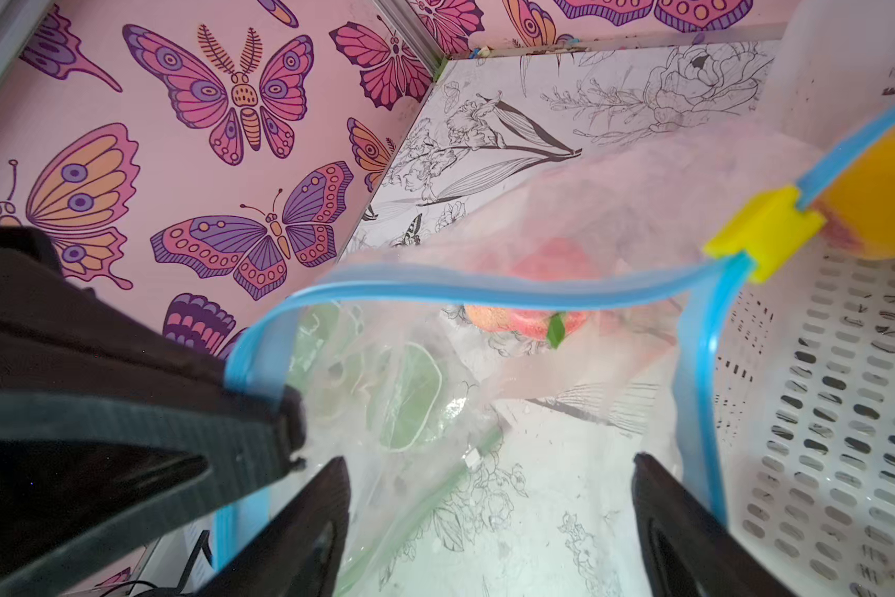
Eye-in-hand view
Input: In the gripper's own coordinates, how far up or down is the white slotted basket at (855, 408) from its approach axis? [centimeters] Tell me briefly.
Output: The gripper should go 7.1 cm down.
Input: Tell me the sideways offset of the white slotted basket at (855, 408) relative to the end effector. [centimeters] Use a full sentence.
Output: The left/right gap between the gripper fingers and the white slotted basket at (855, 408) measures 21.7 cm to the right.
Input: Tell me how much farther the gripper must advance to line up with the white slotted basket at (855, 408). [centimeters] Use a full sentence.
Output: The approach-axis offset between the TCP and the white slotted basket at (855, 408) is 9.5 cm.
